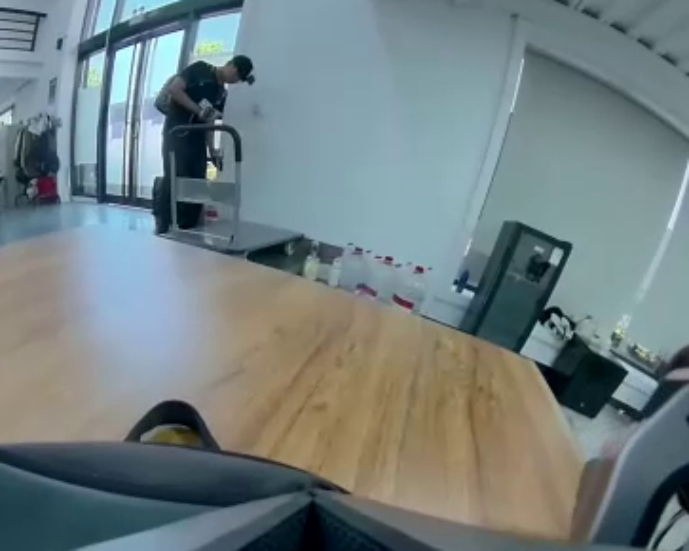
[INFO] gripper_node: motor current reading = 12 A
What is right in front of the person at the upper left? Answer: A platform cart with a handle
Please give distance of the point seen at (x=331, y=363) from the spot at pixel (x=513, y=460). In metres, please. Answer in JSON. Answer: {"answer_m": 0.19}
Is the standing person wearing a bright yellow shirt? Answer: No, the standing person's shirt is black.
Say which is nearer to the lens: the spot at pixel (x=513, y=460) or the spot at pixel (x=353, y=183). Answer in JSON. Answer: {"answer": "spot at pixel (x=513, y=460)"}
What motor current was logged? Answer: The logged motor current was 12 A.
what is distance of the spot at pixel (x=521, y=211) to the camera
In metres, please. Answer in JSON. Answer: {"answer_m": 2.23}
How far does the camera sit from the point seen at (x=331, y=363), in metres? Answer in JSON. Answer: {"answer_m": 0.27}
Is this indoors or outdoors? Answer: Indoors
